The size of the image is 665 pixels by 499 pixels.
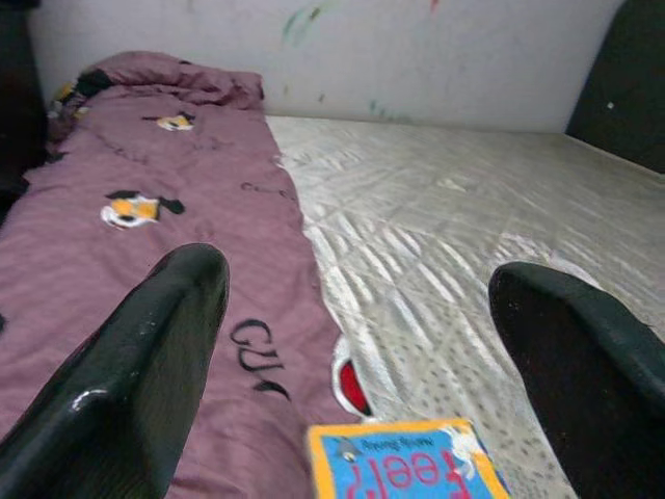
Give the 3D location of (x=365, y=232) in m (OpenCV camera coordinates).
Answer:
(0.051, -0.028, 0.725)

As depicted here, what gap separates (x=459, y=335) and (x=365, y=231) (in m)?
0.268

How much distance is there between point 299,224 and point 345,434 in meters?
0.384

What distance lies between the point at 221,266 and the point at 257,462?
0.229m

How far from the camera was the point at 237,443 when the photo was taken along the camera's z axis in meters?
0.287

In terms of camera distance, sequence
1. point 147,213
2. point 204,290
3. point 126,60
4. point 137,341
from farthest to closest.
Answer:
point 126,60
point 147,213
point 204,290
point 137,341

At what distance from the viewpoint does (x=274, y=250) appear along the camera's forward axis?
578 millimetres

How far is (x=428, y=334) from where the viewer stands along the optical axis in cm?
51.8

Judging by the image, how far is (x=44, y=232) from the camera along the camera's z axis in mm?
560

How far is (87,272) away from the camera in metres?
0.492

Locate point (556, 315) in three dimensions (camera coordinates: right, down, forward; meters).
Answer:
(0.040, 0.012, 0.076)

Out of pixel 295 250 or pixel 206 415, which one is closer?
pixel 206 415

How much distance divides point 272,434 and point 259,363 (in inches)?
3.80

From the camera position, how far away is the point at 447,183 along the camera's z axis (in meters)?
0.993

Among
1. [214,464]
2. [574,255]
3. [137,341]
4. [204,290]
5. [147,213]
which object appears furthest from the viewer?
[574,255]

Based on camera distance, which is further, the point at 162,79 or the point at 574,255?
the point at 162,79

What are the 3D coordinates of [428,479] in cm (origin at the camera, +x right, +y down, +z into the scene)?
(7.5, 18.6, 33.8)

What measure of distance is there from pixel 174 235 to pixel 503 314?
56.9 cm

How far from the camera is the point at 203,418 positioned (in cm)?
30.2

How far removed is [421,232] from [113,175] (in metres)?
0.548

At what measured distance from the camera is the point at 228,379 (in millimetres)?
371

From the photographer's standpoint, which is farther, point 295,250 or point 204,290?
point 295,250

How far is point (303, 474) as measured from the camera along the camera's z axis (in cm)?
30.7
